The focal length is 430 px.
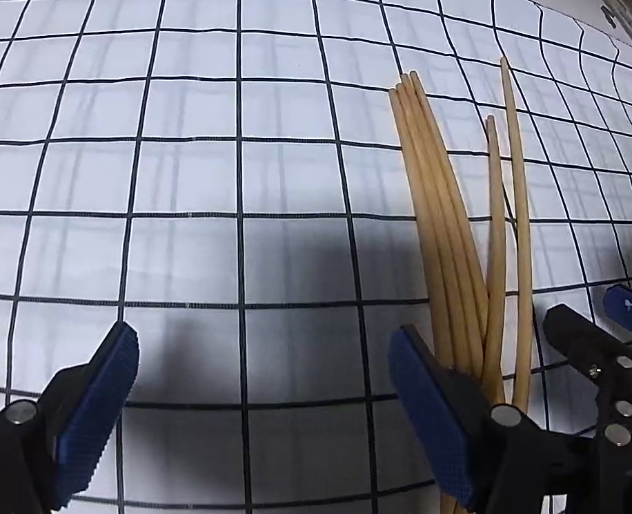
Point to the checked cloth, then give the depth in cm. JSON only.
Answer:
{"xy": [126, 170], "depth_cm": 17.3}

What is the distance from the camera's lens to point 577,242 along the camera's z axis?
0.712 feet

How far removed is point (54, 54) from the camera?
0.606ft

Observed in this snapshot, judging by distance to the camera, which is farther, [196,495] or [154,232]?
[154,232]

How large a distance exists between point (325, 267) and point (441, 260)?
55mm

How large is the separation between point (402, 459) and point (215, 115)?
17.6 centimetres

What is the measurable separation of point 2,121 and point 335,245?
0.592 feet

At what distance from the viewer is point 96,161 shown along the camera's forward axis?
17.1 centimetres

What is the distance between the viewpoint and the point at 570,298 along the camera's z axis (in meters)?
0.202

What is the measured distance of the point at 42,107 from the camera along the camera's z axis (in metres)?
0.173

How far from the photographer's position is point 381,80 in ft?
0.733

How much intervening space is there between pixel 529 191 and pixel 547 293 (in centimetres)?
6.0

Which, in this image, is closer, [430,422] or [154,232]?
[430,422]

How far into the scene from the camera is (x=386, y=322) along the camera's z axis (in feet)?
0.569

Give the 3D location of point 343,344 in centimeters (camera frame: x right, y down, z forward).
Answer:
(1.1, 3.5, 16.7)

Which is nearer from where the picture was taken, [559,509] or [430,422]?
[430,422]

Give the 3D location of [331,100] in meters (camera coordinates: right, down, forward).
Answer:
(0.009, -0.081, 0.209)

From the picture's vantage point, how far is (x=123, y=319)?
0.495 ft
